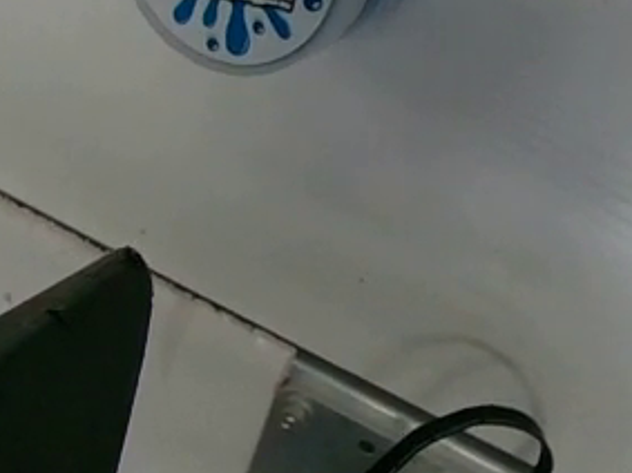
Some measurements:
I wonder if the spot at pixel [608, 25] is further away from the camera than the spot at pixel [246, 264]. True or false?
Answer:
False
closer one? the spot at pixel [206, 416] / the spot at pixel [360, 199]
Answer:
The spot at pixel [360, 199]
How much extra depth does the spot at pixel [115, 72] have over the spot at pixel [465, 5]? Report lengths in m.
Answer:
0.064 meters
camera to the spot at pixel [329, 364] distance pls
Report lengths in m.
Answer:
0.349 meters
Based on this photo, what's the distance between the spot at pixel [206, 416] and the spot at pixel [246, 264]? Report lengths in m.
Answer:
0.075 meters
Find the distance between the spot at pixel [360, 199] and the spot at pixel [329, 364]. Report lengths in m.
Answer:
0.075 meters
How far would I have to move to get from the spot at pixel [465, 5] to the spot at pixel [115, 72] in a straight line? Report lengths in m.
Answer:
0.136 meters
